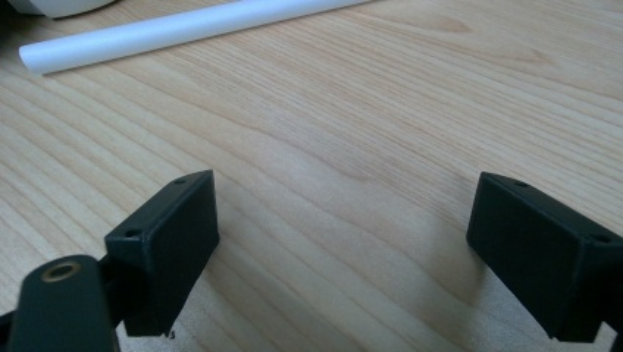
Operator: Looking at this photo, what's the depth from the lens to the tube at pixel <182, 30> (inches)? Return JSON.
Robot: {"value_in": 5.4}
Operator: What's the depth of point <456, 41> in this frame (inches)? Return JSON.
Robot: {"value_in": 5.6}
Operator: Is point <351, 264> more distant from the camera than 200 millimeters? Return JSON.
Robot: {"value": false}
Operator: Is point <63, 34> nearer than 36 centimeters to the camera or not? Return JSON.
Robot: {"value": true}
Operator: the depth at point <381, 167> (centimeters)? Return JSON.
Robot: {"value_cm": 11.2}
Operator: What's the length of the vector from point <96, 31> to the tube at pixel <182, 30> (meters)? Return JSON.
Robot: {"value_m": 0.035}
